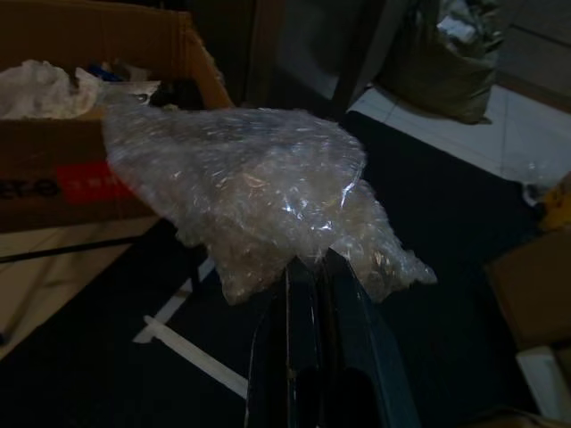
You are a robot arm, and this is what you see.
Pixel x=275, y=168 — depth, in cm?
13 cm from the camera.

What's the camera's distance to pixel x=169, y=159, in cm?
The camera is 14 cm from pixel x=169, y=159.

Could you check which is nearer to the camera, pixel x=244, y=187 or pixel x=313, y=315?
Pixel x=313, y=315, by the look of it.

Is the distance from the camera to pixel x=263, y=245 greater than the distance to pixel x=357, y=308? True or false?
True

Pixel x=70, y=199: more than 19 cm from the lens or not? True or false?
True

